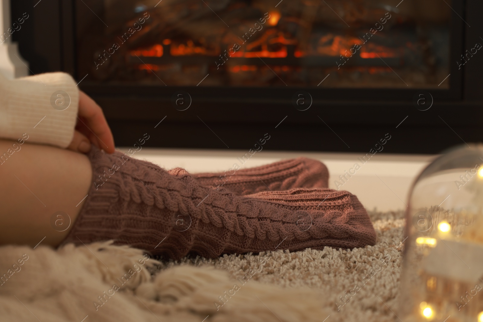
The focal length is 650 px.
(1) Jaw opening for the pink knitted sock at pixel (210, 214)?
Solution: around 0.098 meters
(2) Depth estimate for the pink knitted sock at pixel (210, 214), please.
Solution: around 0.970 meters
